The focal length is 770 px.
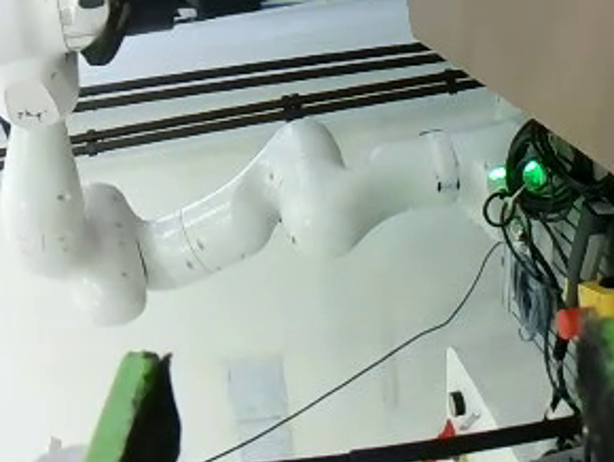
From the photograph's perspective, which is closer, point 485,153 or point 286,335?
point 485,153

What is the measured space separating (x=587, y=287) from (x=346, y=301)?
139.1cm

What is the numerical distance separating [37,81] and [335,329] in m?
1.712

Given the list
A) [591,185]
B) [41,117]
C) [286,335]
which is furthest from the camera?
[286,335]

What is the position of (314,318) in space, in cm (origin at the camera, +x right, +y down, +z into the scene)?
(2.0, 26.4, 228.0)

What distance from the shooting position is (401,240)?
7.265 feet

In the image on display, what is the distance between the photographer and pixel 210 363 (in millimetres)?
2292

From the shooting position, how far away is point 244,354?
2.298m

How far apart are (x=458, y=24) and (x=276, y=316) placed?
142.1cm

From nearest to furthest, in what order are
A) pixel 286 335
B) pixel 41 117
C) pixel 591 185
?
1. pixel 41 117
2. pixel 591 185
3. pixel 286 335

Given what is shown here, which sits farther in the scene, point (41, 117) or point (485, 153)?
point (485, 153)

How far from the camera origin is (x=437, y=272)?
2.278 metres

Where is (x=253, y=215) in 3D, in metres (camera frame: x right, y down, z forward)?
(-0.078, -0.022, 1.092)

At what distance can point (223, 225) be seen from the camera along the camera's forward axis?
1.092m

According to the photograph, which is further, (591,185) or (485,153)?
(485,153)

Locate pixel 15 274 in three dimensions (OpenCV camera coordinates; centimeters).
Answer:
(-84.3, 13.9, 210.7)

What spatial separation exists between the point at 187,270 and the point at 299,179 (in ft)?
0.714

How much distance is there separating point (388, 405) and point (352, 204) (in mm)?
1511

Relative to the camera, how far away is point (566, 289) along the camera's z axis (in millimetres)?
972

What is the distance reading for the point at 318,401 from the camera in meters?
2.371

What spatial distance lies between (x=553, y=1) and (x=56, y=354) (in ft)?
6.311

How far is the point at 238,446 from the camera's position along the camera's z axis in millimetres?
2225

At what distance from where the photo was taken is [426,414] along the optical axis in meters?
2.439
